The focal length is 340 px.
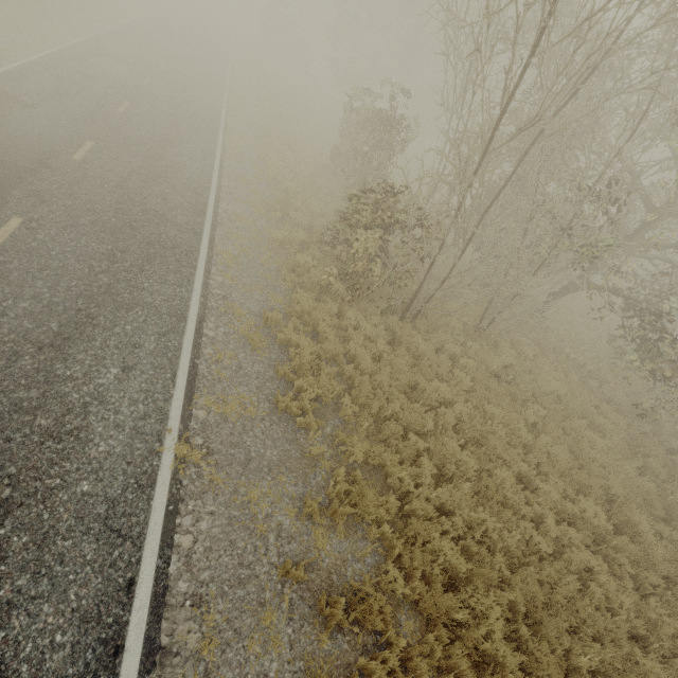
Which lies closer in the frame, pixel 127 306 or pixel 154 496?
pixel 154 496

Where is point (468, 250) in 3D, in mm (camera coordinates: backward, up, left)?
(-17594, 4591, -6735)

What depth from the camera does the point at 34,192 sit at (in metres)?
7.91

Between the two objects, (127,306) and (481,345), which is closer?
(127,306)

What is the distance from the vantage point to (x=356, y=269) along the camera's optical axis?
9430mm

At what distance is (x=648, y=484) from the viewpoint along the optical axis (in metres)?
9.48

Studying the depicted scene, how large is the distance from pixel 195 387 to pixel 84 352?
6.07 ft

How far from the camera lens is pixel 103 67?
15703 mm

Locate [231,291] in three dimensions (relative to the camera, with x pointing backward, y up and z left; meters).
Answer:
(-8.59, 1.20, 2.73)

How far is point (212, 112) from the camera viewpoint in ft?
57.3

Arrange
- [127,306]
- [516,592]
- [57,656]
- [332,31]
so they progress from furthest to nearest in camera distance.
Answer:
[332,31] > [127,306] > [516,592] > [57,656]

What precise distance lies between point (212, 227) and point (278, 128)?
44.2 ft

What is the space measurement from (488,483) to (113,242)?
9831mm

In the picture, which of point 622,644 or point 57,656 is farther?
point 622,644

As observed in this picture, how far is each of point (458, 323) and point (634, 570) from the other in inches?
285

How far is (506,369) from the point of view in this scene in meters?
11.0

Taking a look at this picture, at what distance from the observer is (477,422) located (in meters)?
8.27

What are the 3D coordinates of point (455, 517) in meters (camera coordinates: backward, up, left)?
(-6.46, -3.40, -2.21)

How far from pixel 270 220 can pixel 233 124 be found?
9890 mm

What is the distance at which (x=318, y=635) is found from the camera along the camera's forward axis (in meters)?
4.48

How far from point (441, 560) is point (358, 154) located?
15443 mm

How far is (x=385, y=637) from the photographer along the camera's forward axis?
457cm

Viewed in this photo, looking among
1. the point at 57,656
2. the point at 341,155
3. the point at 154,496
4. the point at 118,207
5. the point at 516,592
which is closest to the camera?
the point at 57,656
